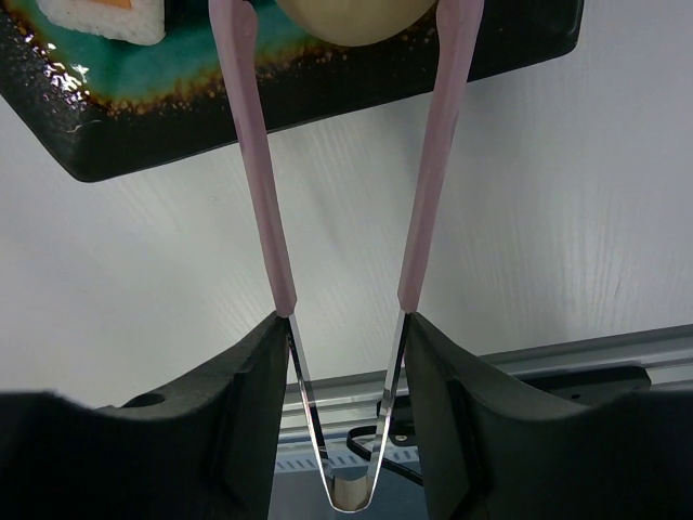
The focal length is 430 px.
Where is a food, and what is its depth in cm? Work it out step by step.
Location: (131, 21)
Opposite edges: (52, 22), (164, 22)
Span in pixels = 164 - 52 = 112 px
True span ~ 3.6 cm
Distance = focal length * true span / span in pixels = 430 * 3.6 / 112 = 13.8 cm
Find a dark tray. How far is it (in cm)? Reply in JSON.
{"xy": [116, 108], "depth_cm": 16.9}
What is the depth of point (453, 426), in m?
0.080
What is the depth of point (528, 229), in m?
0.222
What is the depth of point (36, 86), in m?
0.161
